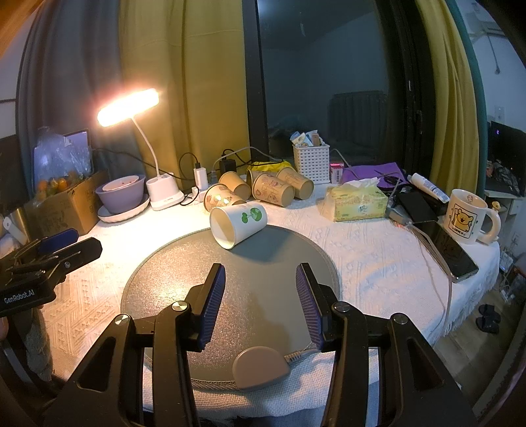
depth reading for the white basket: 55.5 cm
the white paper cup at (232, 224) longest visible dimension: 10.2 cm
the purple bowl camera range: 45.0 cm
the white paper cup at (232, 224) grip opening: 5.9 cm
